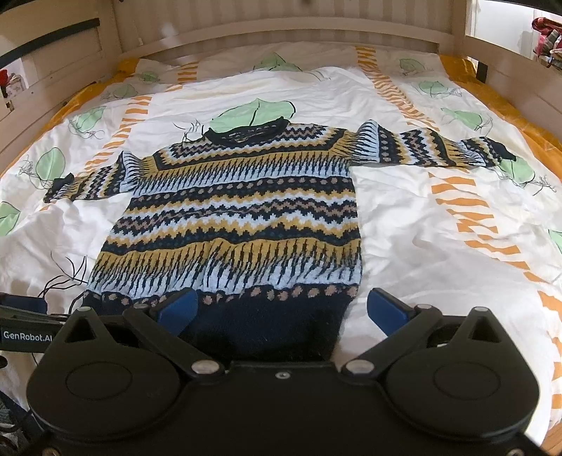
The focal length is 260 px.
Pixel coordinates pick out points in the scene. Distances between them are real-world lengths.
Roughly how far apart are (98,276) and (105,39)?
150.5 centimetres

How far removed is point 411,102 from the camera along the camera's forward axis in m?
0.640

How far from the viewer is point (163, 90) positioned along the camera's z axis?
0.881 m

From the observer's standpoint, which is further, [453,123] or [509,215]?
[453,123]

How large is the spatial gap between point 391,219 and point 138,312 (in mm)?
313

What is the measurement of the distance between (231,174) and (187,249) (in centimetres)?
17.0

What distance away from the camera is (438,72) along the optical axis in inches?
32.58

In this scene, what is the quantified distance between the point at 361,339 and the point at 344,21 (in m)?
1.344

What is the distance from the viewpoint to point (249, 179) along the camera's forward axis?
0.420m

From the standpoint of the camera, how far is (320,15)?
0.960 meters

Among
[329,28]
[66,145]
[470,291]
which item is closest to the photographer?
[470,291]

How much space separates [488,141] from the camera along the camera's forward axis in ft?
1.438

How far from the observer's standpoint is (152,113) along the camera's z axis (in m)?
0.719

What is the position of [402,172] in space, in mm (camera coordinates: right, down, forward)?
(199, -98, 403)

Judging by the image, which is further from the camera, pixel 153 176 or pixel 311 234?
pixel 153 176

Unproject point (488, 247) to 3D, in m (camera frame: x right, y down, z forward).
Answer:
(0.252, 0.021, 0.251)

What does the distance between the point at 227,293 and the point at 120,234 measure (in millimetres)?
228

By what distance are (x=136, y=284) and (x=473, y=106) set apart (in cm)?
97.5

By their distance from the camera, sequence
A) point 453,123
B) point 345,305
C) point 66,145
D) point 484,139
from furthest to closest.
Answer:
point 66,145
point 453,123
point 484,139
point 345,305

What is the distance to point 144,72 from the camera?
1001mm

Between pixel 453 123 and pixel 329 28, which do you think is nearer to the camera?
pixel 453 123

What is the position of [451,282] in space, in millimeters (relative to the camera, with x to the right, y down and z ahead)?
(127, 40, 168)

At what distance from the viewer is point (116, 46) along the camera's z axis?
1.006m
